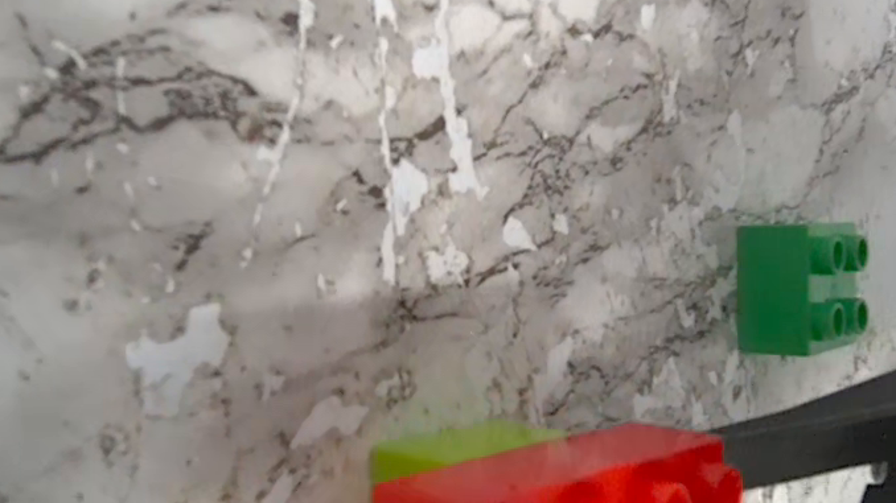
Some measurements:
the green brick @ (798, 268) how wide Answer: about 3.2 centimeters
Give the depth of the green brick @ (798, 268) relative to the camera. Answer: about 22.4 centimeters
